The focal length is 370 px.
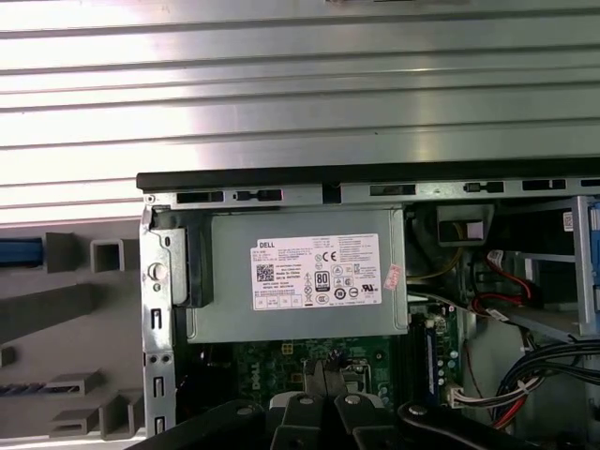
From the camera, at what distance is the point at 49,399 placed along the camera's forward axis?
14.22 inches

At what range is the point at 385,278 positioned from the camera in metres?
0.223

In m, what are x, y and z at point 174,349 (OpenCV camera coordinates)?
(-0.071, 0.068, 0.209)

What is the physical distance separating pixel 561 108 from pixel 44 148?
54.0cm

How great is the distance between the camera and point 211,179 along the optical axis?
0.209 m

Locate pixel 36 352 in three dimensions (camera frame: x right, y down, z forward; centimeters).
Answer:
(-26.2, 12.2, 36.4)

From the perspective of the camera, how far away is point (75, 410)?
0.360 m

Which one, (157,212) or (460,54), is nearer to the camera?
(157,212)

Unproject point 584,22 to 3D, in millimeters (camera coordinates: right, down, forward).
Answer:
(301, -219, 390)

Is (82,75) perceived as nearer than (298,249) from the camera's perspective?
No

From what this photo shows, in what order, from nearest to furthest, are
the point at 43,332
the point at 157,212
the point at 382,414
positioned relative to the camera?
1. the point at 382,414
2. the point at 157,212
3. the point at 43,332

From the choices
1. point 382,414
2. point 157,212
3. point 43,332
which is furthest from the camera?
point 43,332

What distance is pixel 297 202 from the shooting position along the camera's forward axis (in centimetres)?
21.4

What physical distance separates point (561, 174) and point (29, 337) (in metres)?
0.469

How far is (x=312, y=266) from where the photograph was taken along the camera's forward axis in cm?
22.2

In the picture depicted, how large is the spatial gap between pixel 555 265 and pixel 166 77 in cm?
40.0

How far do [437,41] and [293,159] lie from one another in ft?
0.647

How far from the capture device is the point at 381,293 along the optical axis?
0.731 ft

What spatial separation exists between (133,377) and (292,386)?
16.0cm

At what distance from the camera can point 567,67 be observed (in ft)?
1.274

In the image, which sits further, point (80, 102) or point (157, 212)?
point (80, 102)

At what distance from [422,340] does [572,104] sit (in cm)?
29.6

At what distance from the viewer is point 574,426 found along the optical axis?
37.4 centimetres
